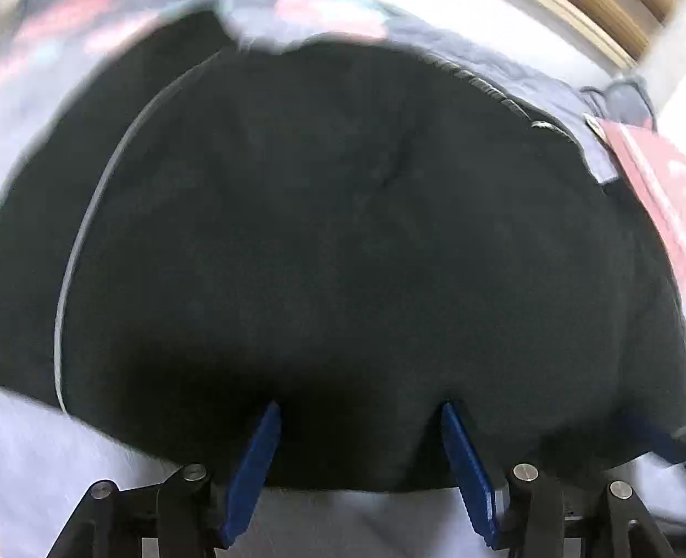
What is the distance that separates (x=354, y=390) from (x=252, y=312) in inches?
1.87

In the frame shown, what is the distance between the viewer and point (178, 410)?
0.332ft

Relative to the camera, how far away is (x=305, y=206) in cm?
14.4

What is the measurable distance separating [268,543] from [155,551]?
0.04m

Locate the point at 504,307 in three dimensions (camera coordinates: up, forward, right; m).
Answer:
(-0.012, 0.147, 0.076)

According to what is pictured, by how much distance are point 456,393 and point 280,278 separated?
0.273 feet

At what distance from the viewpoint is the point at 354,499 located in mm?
108

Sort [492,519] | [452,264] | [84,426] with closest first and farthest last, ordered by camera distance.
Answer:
[492,519]
[84,426]
[452,264]

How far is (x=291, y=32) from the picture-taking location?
1.383 feet

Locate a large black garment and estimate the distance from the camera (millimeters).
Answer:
(348,248), 141 millimeters

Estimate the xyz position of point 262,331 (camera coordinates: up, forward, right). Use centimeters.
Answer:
(-1.8, 12.0, -2.9)

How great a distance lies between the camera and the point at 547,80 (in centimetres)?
66.3

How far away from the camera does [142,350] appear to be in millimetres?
107

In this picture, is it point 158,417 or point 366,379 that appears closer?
point 158,417

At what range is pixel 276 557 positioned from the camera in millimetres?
90

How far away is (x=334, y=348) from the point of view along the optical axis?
0.406 ft

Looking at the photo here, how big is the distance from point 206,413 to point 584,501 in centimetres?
11.6

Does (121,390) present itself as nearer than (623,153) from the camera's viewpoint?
Yes
